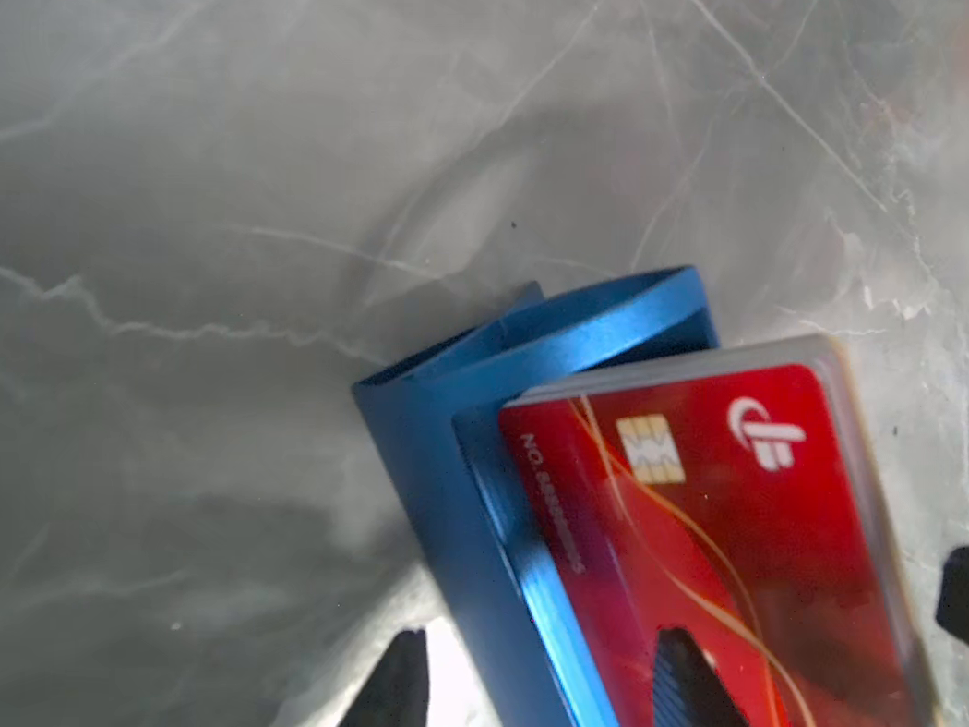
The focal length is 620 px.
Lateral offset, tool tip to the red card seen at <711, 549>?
right 2.5 cm
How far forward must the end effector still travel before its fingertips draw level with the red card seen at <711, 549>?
0.7 cm
